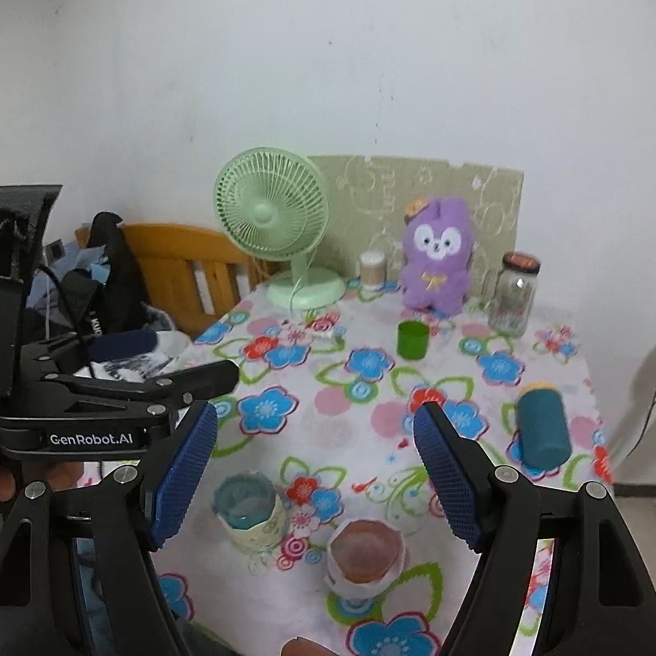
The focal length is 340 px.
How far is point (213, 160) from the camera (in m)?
0.770
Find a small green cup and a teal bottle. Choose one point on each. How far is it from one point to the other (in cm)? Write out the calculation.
Small green cup: at (412, 339), depth ~ 50.2 cm
Teal bottle: at (541, 422), depth ~ 32.1 cm
Gap in the image plane ~ 15.3 cm
Depth gap = 50.2 - 32.1 = 18.1 cm
Total distance = sqrt(gap in the image plane**2 + depth gap**2) = sqrt(15.3**2 + 18.1**2) = 23.7 cm
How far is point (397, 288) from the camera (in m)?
0.735
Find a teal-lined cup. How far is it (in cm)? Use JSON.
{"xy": [249, 509], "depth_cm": 25.5}
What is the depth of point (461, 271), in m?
0.593
